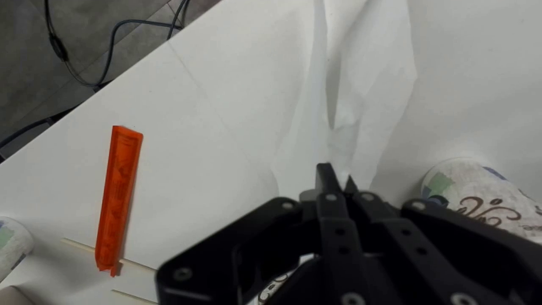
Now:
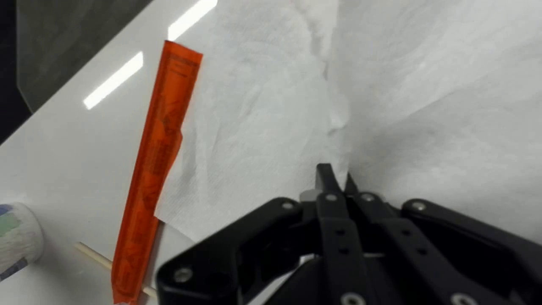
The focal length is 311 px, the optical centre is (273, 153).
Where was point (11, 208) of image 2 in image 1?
[3, 223]
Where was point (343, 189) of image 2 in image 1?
on the gripper
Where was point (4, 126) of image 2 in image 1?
out of view
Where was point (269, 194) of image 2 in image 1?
[190, 204]
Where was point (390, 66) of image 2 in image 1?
[244, 143]
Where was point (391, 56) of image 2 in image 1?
[244, 138]
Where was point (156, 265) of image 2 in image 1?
[125, 246]
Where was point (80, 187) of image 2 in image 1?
[57, 205]
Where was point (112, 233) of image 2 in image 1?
[89, 231]
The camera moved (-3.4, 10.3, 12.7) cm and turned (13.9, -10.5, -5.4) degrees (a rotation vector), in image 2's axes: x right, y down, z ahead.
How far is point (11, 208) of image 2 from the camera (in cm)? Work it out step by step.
Same point in image 1: (3, 223)
Lens distortion: small
Corrected for the turn = (3, 223) rotated by (-13.9, 10.5, 5.4) degrees = (67, 270)
Parallax in y = 270 - 208 = 62 px
Pixels from centre = 270 - 153 = 117 px
Depth = (focal length × move down - pixels from centre × move ahead) / parallax = (311 × 10.3 - 117 × 12.7) / 62 = (3203.3 - 1485.9) / 62 = 1717.4 / 62 = 27.7 cm
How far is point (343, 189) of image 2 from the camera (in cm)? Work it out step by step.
Same point in image 1: it moves with the camera, so can't triangulate
Depth ≈ 13.9 cm
